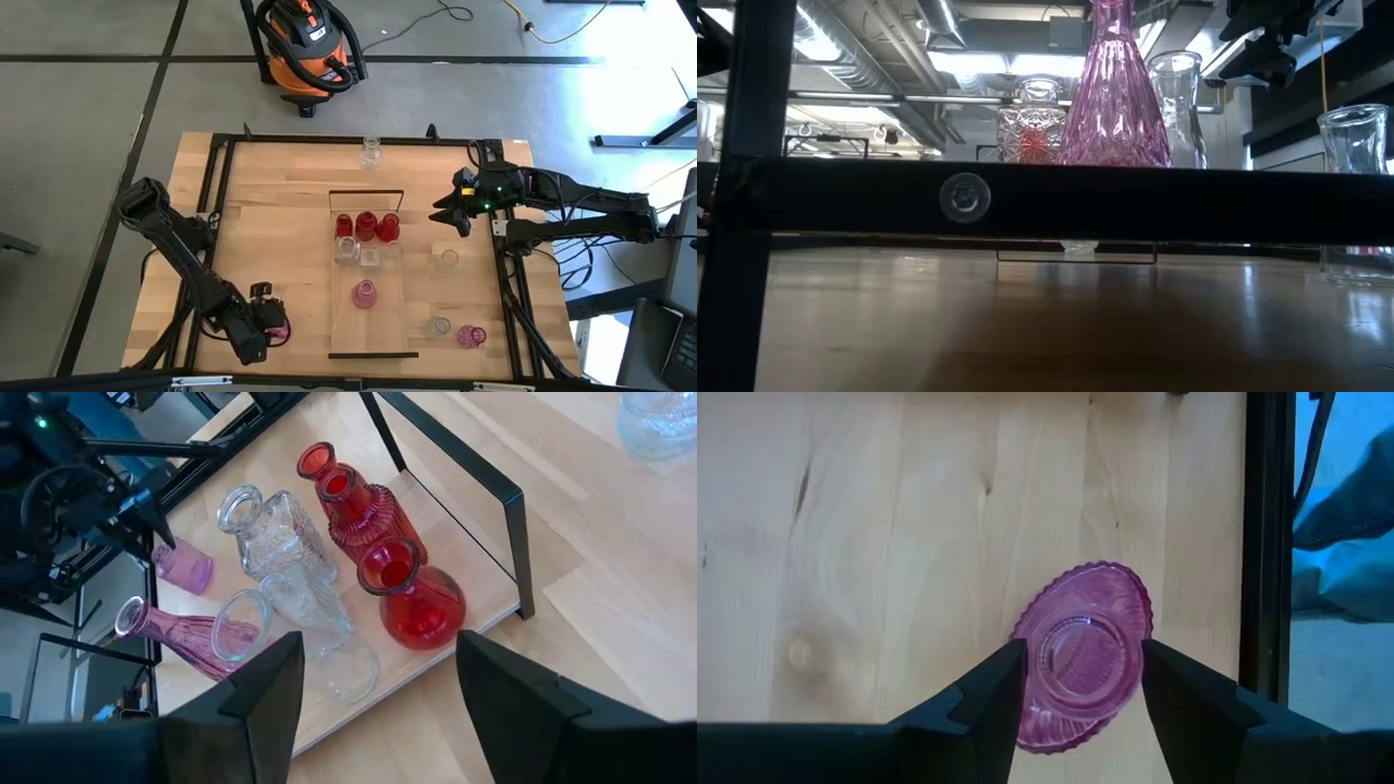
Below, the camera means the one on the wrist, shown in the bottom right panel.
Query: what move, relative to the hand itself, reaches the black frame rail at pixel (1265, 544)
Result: 10.9cm to the right, 1.4cm up and 9.5cm forward
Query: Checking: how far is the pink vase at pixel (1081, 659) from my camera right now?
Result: 11.1cm
